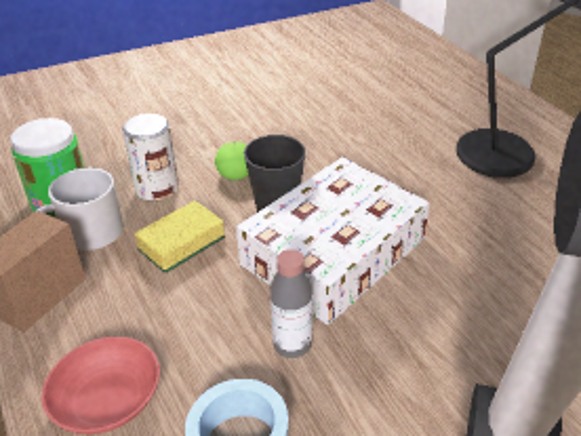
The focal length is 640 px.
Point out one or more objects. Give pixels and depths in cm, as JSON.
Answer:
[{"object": "mug", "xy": [87, 218], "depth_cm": 91.5}, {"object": "sponge", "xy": [179, 236], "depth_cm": 91.6}, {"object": "bottle", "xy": [291, 306], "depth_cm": 73.6}, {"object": "box", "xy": [28, 270], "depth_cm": 81.2}]

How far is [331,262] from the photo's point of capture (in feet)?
2.678

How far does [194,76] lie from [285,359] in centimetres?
72.9

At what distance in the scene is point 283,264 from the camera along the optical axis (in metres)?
0.714

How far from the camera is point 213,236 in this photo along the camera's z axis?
3.091 feet

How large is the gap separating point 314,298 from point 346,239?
8.8 centimetres

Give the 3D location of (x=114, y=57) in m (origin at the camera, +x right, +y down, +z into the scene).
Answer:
(-0.367, -0.341, 1.396)

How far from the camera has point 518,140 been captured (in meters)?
1.109

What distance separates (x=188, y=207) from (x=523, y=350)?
66.6 cm

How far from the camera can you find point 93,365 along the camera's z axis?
2.585ft

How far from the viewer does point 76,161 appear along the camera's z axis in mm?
970

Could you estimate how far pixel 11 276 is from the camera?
2.600 ft

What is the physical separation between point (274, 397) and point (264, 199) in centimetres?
33.3

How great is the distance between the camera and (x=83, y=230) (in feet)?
3.042

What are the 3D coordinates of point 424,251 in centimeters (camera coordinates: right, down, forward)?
(19.6, 4.9, 92.7)
